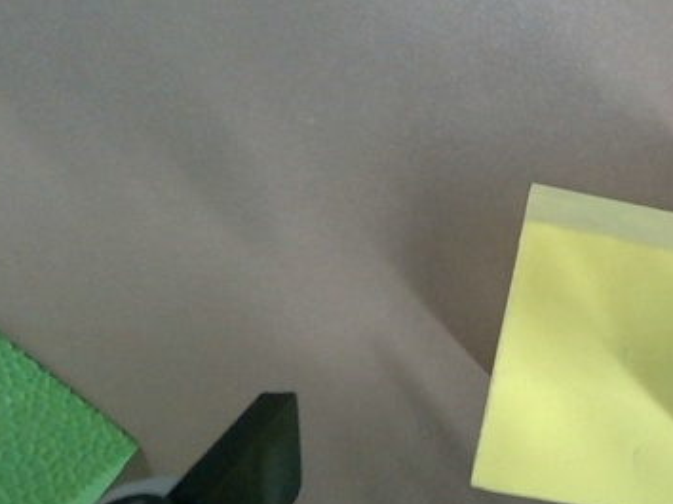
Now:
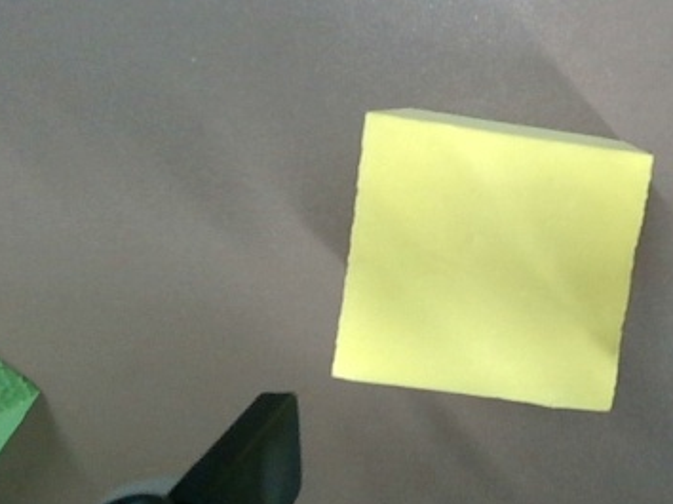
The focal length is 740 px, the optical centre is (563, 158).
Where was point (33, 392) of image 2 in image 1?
[132, 447]
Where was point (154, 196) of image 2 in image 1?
[263, 258]
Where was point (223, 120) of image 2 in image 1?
[338, 184]
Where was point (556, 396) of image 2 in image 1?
out of view
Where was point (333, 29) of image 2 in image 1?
[457, 97]
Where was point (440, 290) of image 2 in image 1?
[590, 403]
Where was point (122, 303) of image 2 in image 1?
[223, 364]
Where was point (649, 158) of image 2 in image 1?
out of view
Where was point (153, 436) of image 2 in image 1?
hidden
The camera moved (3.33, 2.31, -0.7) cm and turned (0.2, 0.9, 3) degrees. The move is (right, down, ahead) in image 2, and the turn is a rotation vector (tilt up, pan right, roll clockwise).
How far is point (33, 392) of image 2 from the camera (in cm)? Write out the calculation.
In image 1: (132, 447)
Lens distortion: small
With the camera's turn undone = (132, 447) rotated by (-0.2, -0.9, -3) degrees = (132, 475)
Disparity in x = 132 - 33 = 99 px
Pixels from centre = 132 - 563 = -431 px
Depth = (focal length * move right - pixels from centre * move ahead) / disparity = (740 * 3.33 - (-431) * (-0.7)) / 99 = (2464.2 - 301.7) / 99 = 2162.5 / 99 = 21.8 cm
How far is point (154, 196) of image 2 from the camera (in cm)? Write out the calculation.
In image 1: (263, 258)
Lens distortion: small
With the camera's turn undone = (263, 258) rotated by (-0.2, -0.9, -3) degrees = (255, 277)
Disparity in x = 255 - 154 = 101 px
Pixels from centre = 255 - 563 = -308 px
Depth = (focal length * move right - pixels from centre * move ahead) / disparity = (740 * 3.33 - (-308) * (-0.7)) / 101 = (2464.2 - 215.6) / 101 = 2248.6 / 101 = 22.3 cm
